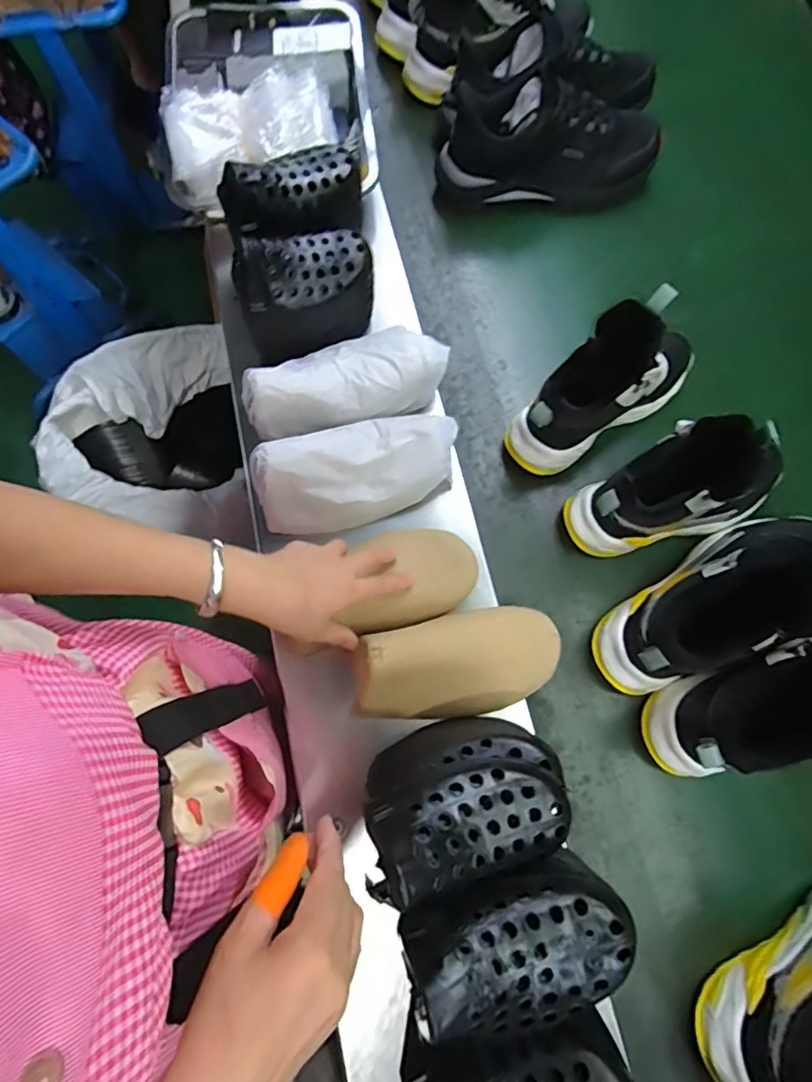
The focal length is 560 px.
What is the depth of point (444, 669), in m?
0.487
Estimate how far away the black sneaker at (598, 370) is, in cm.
60.2
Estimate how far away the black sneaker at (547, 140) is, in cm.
72.1
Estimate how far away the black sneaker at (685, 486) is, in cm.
57.2
